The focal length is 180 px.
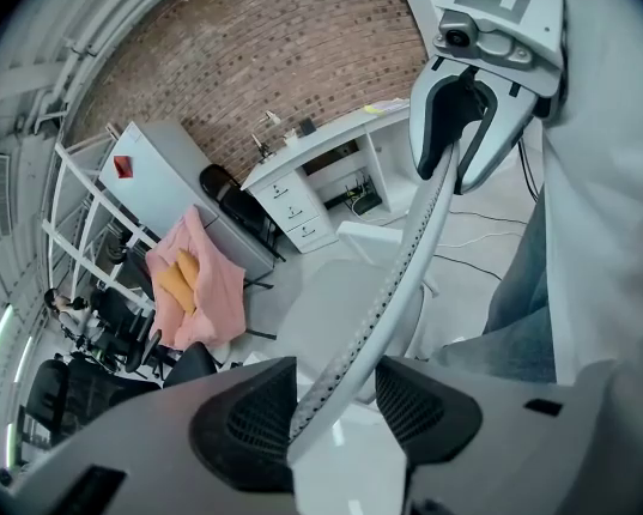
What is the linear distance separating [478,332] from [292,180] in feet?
4.42

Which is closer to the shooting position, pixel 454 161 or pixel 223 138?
pixel 454 161

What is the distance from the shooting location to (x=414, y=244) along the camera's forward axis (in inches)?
3.83

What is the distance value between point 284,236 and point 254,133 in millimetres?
1015

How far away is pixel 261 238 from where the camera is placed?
1.45m

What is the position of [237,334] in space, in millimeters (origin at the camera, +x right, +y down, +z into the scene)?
(-524, 474, 1020)

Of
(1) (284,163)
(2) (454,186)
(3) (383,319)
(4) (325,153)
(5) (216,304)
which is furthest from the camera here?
(4) (325,153)

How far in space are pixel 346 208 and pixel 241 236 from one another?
38.67 inches

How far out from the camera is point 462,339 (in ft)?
2.13

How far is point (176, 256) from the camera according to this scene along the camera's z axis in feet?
3.45

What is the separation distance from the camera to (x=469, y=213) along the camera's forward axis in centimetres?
100.1

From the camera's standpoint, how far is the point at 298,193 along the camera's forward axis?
1.21m

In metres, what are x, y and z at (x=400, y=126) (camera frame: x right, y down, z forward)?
(0.555, -0.957, 1.079)

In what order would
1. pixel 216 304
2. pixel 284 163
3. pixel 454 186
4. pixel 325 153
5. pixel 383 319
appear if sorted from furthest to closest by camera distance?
pixel 325 153
pixel 284 163
pixel 216 304
pixel 454 186
pixel 383 319

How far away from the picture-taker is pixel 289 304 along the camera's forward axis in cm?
131.1

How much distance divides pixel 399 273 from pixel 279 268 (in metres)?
1.58

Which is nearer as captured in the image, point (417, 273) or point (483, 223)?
point (417, 273)

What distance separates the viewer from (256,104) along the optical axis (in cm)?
116.9

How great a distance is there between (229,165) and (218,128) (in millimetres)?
336

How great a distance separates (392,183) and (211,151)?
5.310 ft

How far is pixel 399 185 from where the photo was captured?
4.695 feet

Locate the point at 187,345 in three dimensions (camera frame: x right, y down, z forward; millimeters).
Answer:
(-825, 526, 902)

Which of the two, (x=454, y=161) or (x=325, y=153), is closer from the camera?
(x=454, y=161)
